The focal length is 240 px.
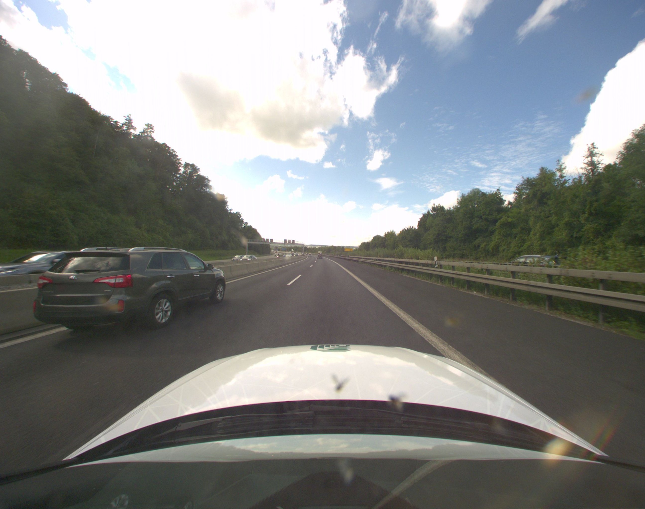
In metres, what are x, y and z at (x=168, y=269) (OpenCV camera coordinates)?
(-3.57, 0.36, 5.42)

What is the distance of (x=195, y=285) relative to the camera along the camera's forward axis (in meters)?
6.52

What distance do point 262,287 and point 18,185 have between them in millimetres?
53107

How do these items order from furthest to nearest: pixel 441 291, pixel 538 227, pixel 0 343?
pixel 538 227, pixel 441 291, pixel 0 343

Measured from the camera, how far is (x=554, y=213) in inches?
1201

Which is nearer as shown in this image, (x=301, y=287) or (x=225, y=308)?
(x=225, y=308)

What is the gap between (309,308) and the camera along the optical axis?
6736 millimetres

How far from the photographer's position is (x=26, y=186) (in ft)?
127

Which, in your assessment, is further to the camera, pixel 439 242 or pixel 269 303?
pixel 439 242

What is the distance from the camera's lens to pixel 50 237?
36.5 metres

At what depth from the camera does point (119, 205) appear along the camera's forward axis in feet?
194

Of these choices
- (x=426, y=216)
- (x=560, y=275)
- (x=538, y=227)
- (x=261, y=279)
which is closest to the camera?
(x=560, y=275)

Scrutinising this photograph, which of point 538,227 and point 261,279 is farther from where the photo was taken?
point 538,227

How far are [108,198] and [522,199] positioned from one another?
8508cm

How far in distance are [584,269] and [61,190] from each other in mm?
72462

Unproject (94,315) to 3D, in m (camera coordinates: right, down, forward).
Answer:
(-3.60, 0.95, 3.73)

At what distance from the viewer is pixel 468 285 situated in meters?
10.8

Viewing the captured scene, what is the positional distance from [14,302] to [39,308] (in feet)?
0.84

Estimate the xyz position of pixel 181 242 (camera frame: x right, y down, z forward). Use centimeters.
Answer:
(-4573, -336, 7557)

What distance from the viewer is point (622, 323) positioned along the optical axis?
4974 mm

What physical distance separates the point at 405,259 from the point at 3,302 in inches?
756

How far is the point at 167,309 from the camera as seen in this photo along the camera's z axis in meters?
5.29

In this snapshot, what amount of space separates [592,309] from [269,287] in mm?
10600
